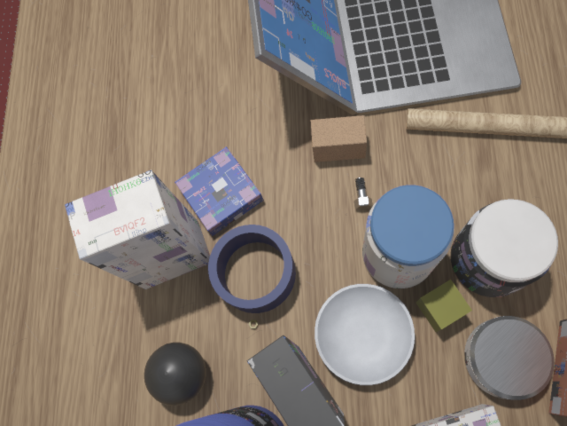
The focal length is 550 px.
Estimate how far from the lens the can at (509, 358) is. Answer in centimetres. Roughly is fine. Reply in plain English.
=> Maybe 58 cm.
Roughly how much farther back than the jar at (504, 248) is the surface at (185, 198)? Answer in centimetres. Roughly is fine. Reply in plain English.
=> I'd say 13 cm.
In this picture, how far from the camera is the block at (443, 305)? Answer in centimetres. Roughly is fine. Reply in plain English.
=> About 59 cm.
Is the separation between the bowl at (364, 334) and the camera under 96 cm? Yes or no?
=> yes
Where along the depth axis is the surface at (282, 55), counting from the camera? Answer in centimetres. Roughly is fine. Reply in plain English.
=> I'd estimate 58 cm.
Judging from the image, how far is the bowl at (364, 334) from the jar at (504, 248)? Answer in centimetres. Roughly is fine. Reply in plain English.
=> It's about 18 cm.
